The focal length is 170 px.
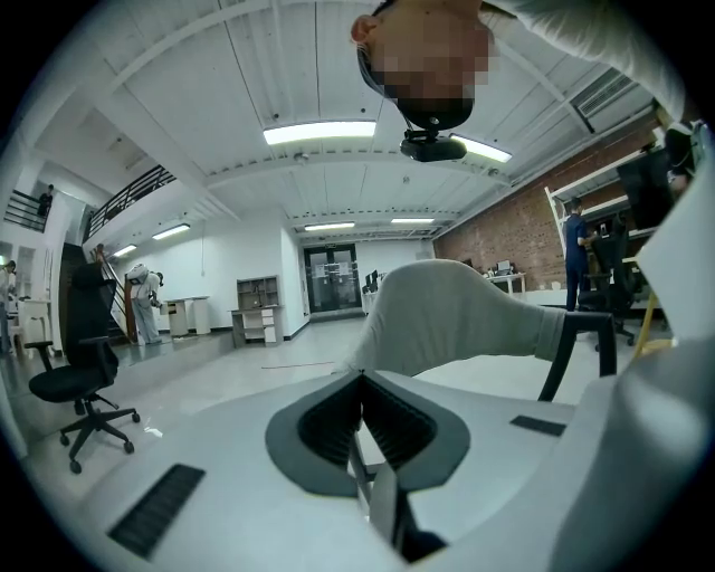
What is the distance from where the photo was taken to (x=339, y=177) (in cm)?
272.4

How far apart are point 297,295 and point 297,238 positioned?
171.2 centimetres

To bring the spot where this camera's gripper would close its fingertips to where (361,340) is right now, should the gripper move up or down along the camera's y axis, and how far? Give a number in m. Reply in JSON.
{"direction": "down", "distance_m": 0.039}

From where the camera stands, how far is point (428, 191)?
3.392 m

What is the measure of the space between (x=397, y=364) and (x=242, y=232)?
403.8 centimetres

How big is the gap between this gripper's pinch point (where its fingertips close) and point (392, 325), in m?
0.245

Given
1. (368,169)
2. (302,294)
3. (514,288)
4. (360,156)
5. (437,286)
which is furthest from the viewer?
(302,294)

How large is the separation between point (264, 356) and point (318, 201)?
3.236 meters

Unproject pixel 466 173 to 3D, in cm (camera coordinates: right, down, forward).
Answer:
(196.8, -207.4, 240.0)

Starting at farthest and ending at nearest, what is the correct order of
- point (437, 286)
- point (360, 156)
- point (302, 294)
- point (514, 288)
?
point (302, 294) > point (514, 288) > point (360, 156) > point (437, 286)

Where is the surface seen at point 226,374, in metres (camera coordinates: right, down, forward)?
(-1.520, 1.010, 1.513)

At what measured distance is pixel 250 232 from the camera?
315.0 centimetres

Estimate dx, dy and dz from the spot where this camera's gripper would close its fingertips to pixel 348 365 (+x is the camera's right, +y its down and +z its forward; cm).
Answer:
(-2.2, 5.3, 10.5)

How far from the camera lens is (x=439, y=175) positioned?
9.231 ft

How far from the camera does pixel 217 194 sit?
2238mm

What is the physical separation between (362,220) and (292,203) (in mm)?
1835

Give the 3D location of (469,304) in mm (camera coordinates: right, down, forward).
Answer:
(275, 42, 369)

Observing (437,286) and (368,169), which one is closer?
(437,286)

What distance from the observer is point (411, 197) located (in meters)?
3.627

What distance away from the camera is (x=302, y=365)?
1.818 metres

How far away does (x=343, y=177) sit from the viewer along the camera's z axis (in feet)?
8.978

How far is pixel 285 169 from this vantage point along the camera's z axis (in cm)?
205.8

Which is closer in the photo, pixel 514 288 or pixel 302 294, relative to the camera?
pixel 514 288

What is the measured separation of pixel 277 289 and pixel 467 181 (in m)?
4.602

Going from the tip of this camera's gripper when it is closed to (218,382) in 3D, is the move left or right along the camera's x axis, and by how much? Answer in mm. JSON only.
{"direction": "left", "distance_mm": 1457}

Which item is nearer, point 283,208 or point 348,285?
point 283,208

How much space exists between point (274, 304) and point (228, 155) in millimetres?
2619
